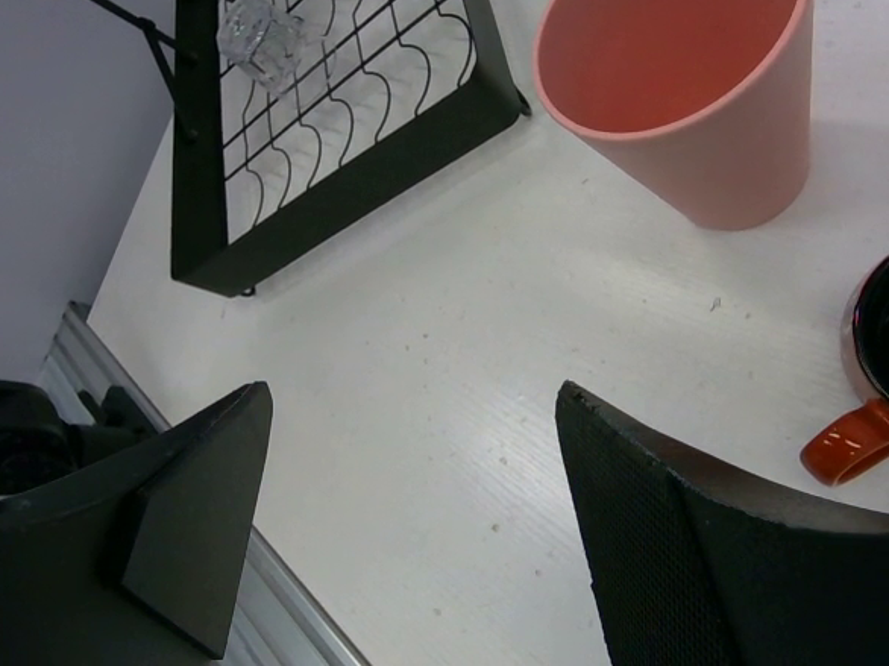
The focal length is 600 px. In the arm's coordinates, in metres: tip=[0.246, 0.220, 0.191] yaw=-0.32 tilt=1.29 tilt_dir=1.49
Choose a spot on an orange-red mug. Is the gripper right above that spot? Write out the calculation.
Orange-red mug: pixel (850, 446)
Spot straight below the gripper: (650, 445)
Gap right in the picture ≈ 0.080 m
Gap up in the picture ≈ -0.010 m
Picture right, in the arm's axes = (cos(yaw), sin(yaw)) = (cos(-0.32), sin(-0.32)) = (0.949, -0.315)
Picture up, in the arm's axes = (-sin(yaw), cos(yaw)) = (0.315, 0.949)
Move = gap right * picture right + gap up * picture up = 0.080 * (0.949, -0.315) + (-0.010) * (0.315, 0.949) = (0.073, -0.035) m
Target = tip + move = (0.246, 0.220) + (0.073, -0.035) = (0.319, 0.185) m
Length of the move = sqrt(0.073^2 + (-0.035)^2) = 0.081 m
Lined up (within 0.02 m)? 0.081 >= 0.02, so no
